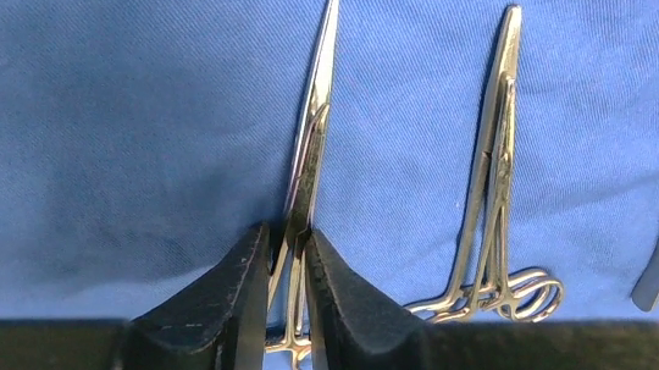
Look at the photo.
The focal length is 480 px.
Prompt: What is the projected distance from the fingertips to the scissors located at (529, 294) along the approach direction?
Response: Approximately 0.8 centimeters

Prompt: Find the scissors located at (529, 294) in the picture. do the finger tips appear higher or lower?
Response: Higher

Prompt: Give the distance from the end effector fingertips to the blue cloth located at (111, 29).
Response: Approximately 7.9 centimeters

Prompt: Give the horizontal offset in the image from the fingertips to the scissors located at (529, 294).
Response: 10.1 centimeters to the right

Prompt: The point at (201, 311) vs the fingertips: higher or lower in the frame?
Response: Lower

